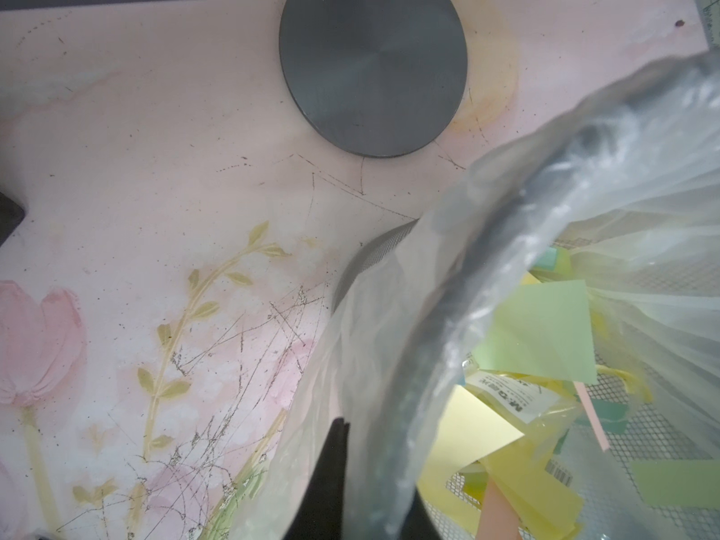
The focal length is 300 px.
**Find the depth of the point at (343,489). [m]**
Estimated at 0.069 m.

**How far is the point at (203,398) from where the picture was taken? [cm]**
Approximately 30.5 cm.

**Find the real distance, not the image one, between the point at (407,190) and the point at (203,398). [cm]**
Roughly 28.9 cm.

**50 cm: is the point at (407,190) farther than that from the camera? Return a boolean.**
False

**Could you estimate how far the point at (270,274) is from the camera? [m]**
Estimated at 0.311 m.

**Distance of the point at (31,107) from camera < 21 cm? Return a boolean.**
False

